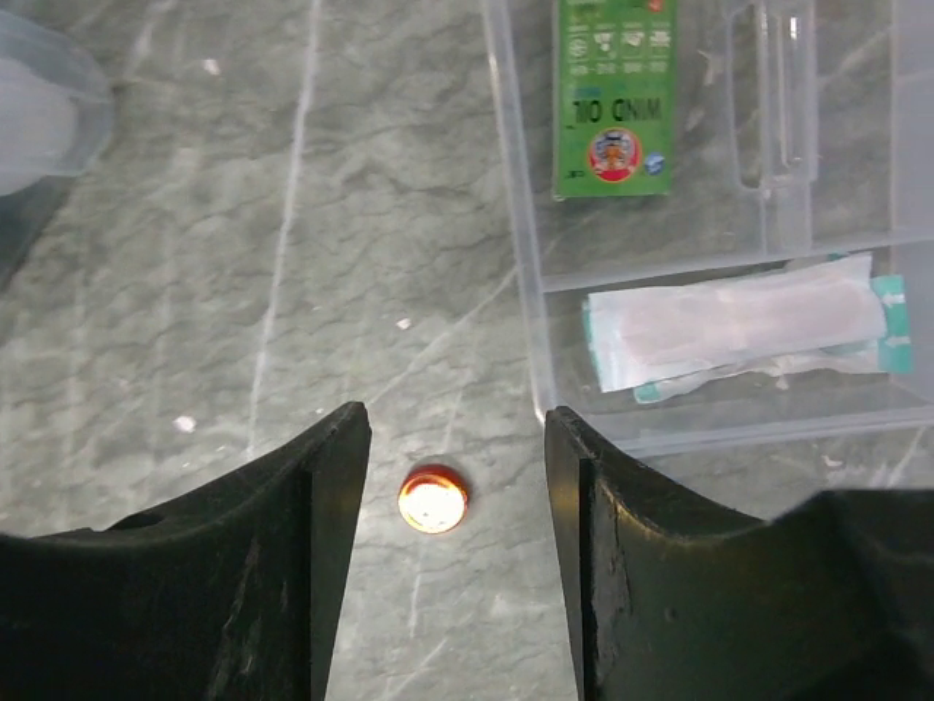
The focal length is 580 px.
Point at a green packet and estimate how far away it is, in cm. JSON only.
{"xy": [615, 44], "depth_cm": 15.7}
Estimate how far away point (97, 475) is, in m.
0.23
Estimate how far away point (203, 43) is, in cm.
19.0
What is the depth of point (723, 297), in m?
0.19
